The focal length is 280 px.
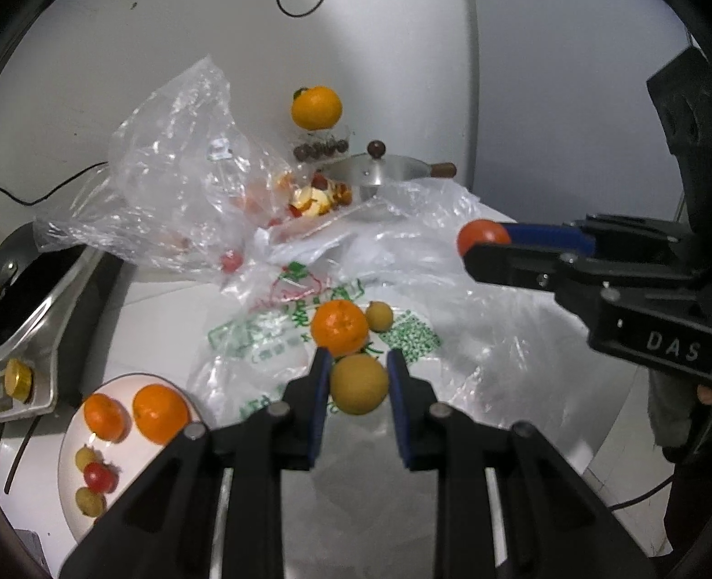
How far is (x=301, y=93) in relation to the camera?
1.414ft

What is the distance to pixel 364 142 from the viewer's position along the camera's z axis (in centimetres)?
63.4

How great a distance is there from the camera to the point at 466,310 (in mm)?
246

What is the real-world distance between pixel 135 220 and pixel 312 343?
29.3 centimetres

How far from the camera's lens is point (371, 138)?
636 millimetres

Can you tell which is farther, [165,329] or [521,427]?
[165,329]

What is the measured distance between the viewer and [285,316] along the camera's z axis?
0.825ft

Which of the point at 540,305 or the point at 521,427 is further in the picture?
the point at 540,305

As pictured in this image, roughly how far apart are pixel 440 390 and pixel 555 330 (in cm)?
14.0

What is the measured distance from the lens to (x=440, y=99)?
0.646m

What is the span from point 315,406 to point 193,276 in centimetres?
30.7

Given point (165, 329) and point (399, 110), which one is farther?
point (399, 110)

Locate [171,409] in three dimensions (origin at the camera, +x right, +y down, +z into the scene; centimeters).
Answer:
(-12.3, 8.0, 14.3)

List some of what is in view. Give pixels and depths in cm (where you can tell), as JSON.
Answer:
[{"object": "crumpled clear bag", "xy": [177, 176]}, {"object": "white plate", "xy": [67, 452]}, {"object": "printed plastic bag", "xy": [284, 329], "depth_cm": 24.2}]

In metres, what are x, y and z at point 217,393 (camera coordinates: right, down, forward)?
(-0.107, 0.081, 0.187)

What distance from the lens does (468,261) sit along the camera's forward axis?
11.8cm

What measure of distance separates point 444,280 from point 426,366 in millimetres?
99

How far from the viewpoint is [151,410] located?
0.437ft
